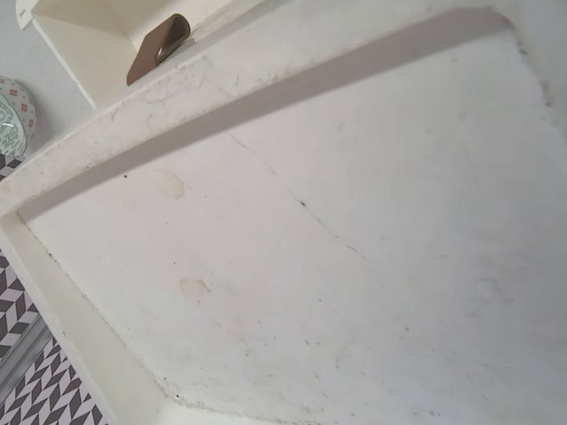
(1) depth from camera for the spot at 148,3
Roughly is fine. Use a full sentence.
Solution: The depth of the spot at 148,3 is 0.27 metres.
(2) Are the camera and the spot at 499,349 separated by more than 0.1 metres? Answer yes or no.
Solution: yes
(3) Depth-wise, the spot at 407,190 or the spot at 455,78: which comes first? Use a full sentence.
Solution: For the spot at 407,190 versus the spot at 455,78, closer to the camera is the spot at 455,78.
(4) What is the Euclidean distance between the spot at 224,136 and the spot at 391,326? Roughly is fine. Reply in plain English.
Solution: Straight-line distance, the spot at 224,136 to the spot at 391,326: 0.09 metres.
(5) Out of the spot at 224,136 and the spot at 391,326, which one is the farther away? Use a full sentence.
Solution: Of the spot at 224,136 and the spot at 391,326, the one with the larger depth is the spot at 391,326.
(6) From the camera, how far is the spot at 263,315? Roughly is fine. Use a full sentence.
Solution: The distance from the camera to the spot at 263,315 is 0.19 metres.
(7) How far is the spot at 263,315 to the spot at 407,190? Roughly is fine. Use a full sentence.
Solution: The 3D distance between the spot at 263,315 and the spot at 407,190 comes to 0.09 metres.
